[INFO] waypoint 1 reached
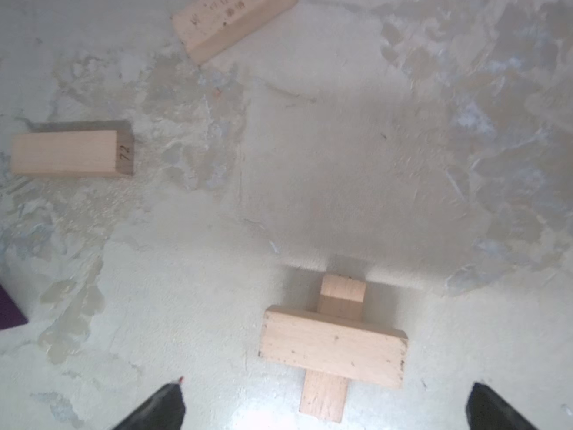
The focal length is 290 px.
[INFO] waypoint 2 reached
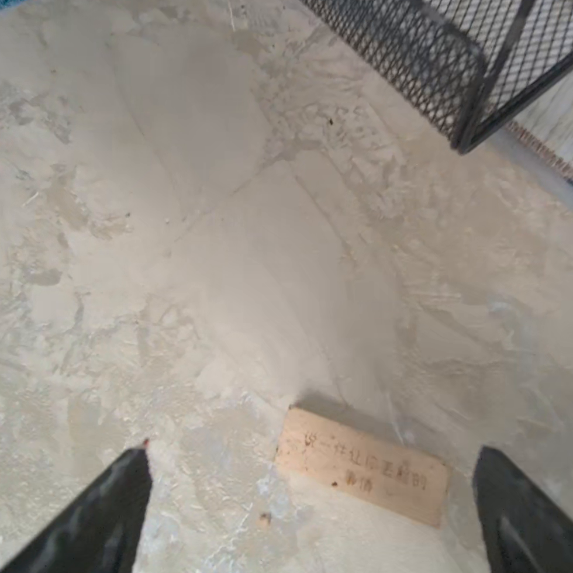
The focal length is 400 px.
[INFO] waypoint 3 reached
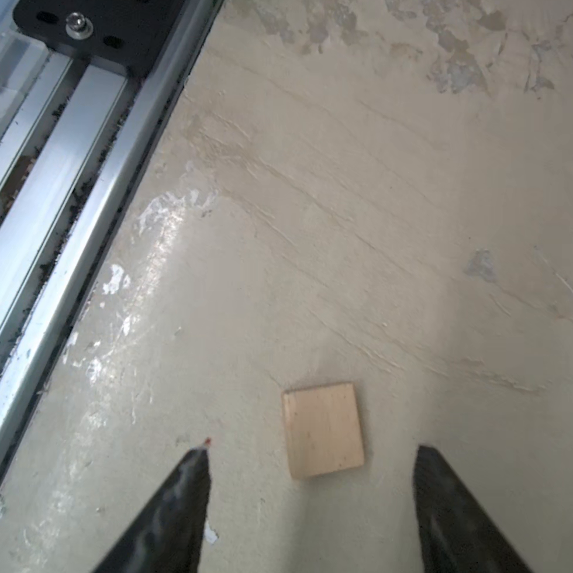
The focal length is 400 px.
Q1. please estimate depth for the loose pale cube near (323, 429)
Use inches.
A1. 6.2 in.

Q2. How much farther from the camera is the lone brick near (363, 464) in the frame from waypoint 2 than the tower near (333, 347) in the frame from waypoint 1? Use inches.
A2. 0.9 in.

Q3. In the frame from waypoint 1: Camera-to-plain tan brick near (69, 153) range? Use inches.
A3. 7.3 in.

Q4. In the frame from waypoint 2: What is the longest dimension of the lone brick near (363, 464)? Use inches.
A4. 3.0 in.

